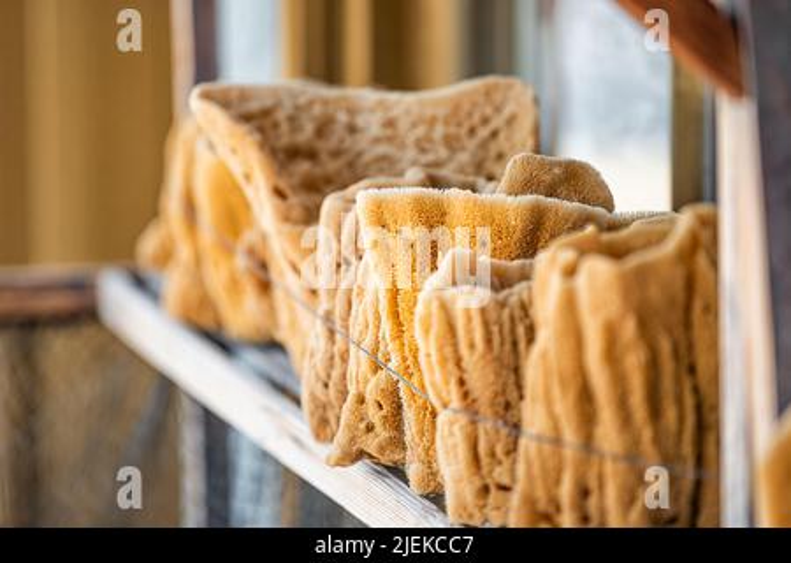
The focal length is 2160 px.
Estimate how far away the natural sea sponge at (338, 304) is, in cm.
138.0
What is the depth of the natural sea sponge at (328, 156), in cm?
150.9
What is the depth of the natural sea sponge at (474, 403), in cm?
116.2
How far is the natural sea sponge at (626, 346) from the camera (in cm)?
110.1
